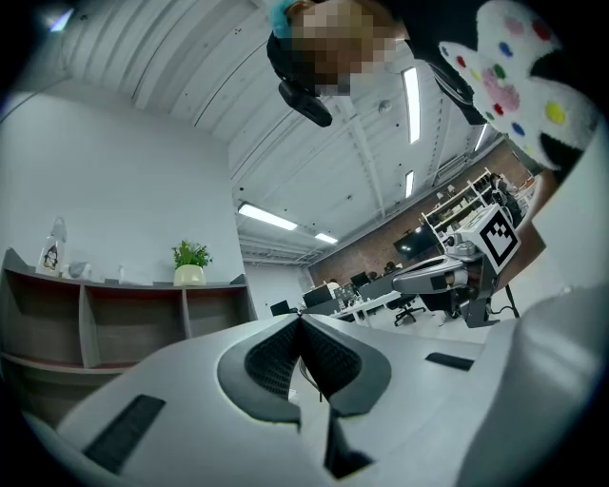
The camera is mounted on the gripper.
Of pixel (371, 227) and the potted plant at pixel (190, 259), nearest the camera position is the potted plant at pixel (190, 259).
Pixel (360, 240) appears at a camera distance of 4.75 m.
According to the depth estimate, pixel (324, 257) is 5.05 m from the camera.
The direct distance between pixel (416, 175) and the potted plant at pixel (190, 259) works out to 5.00 m.
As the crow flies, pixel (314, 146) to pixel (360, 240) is 3.68 m.
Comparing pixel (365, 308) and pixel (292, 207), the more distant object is pixel (292, 207).
